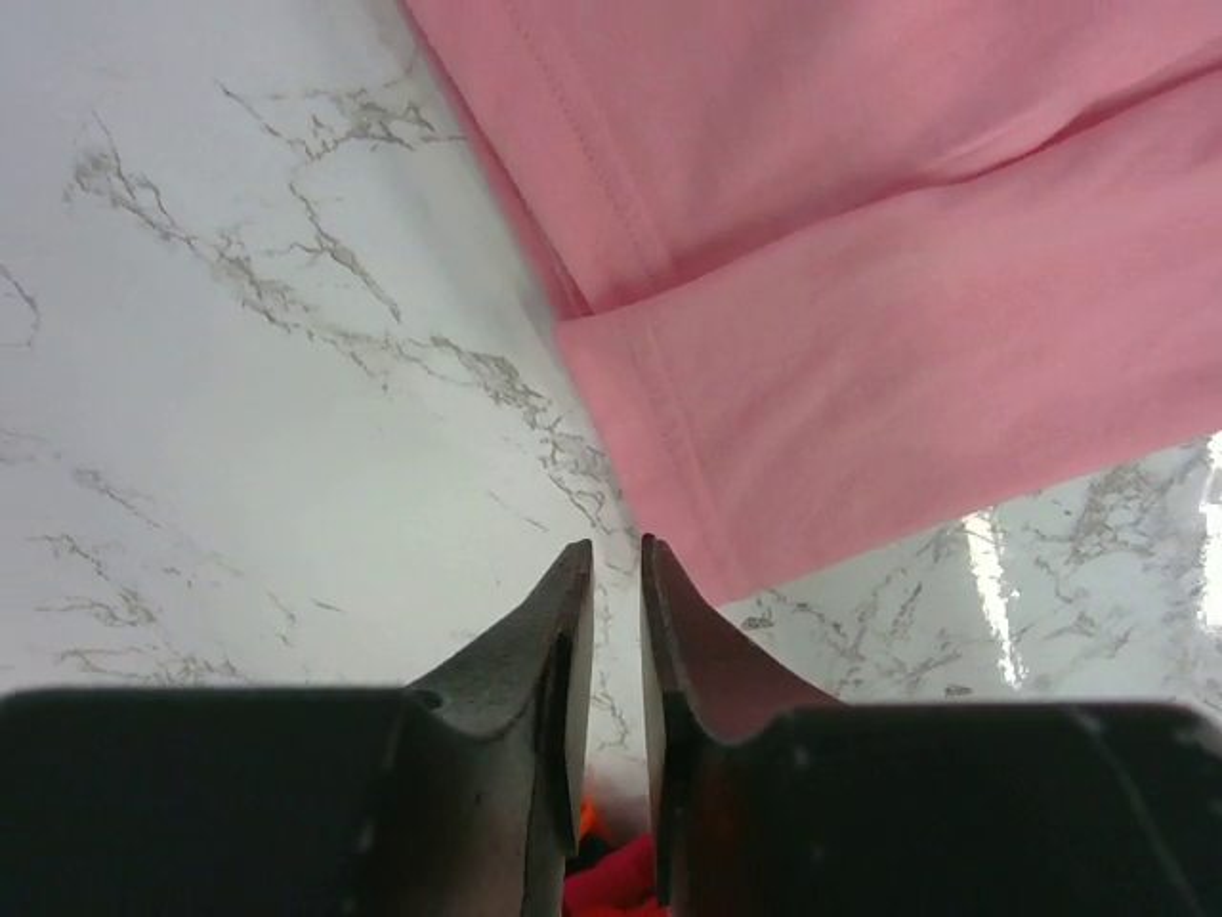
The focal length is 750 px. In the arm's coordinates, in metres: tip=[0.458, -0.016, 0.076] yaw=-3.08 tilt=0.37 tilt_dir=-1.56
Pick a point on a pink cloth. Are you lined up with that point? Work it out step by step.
Pink cloth: at (881, 256)
Where the gripper would land: (610, 420)
Error right in the picture ≈ 0.066 m
Error up in the picture ≈ 0.044 m
Picture right, in the arm's axes = (cos(yaw), sin(yaw)) = (cos(-3.08), sin(-3.08)) = (-0.998, -0.062)
Picture up, in the arm's axes = (-sin(yaw), cos(yaw)) = (0.062, -0.998)
Move = error right × picture right + error up × picture up = 0.066 × (-0.998, -0.062) + 0.044 × (0.062, -0.998) = (-0.063, -0.048) m
New position = tip + move = (0.458, -0.016) + (-0.063, -0.048) = (0.395, -0.064) m
Distance to move = √((-0.063)² + (-0.048)²) = 0.079 m
Lined up (within 0.02 m)? 0.079 ≥ 0.02, so no
